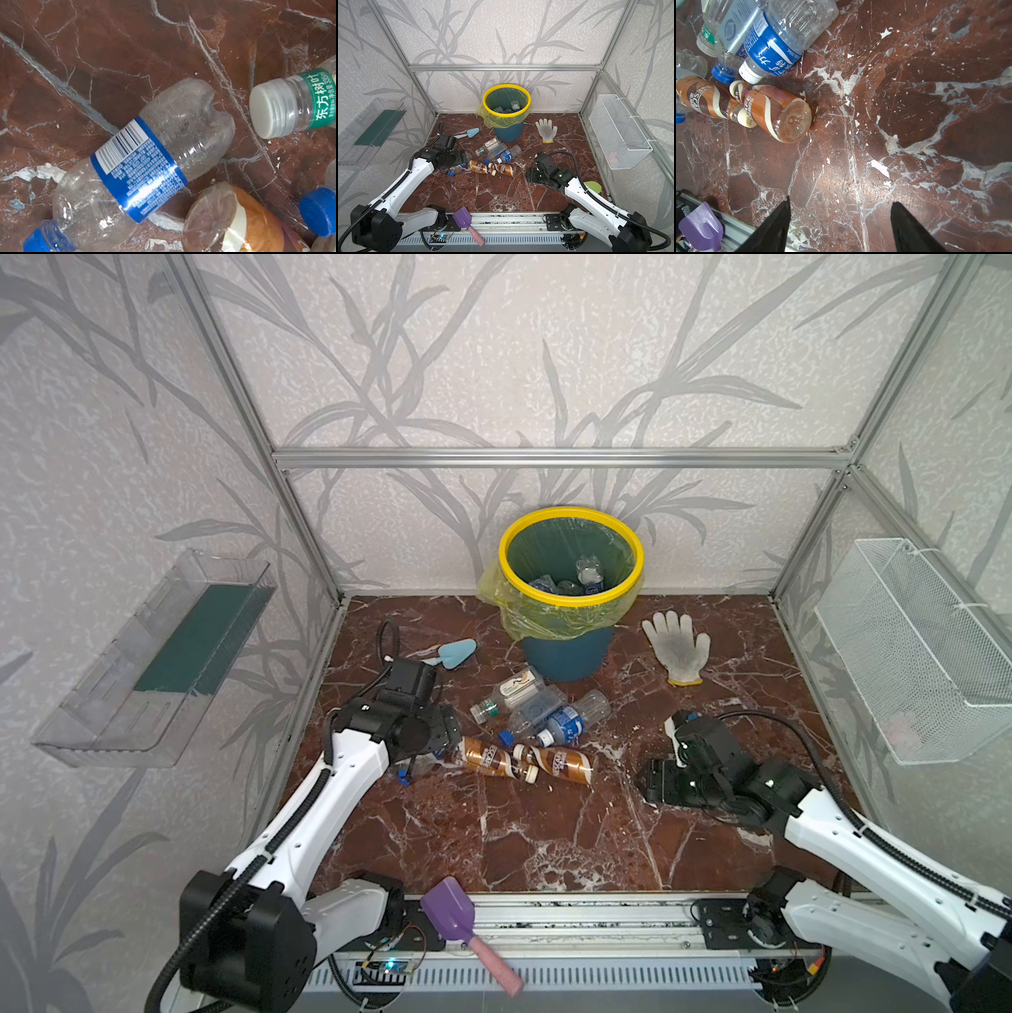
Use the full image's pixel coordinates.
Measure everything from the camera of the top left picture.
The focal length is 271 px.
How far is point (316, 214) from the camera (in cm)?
20.3
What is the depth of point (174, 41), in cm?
21.8
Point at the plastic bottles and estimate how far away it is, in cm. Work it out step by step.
Position in the image: (133, 171)
Edges: (99, 149), (151, 211)
Apparent size = √((151 − 99)² + (211 − 149)²) = 81 px
True size ≈ 5.0 cm
Depth = focal length × true size ÷ apparent size = 271 × 5.0 ÷ 81 = 16.7 cm
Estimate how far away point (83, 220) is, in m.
0.165
